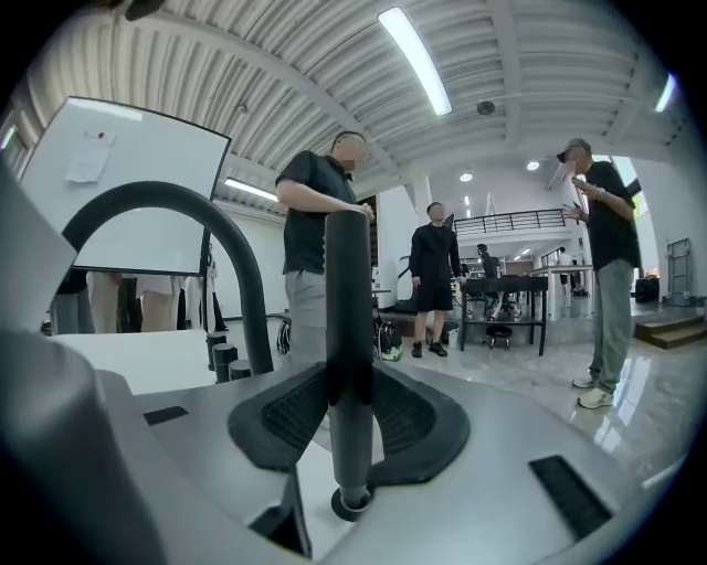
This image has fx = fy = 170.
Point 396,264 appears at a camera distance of 335.9 cm.
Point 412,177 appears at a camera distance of 250.5 cm.
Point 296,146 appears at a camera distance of 209.5 cm.
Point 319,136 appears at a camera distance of 194.5 cm.
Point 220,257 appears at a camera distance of 323.8 cm.
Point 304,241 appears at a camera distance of 65.0 cm.
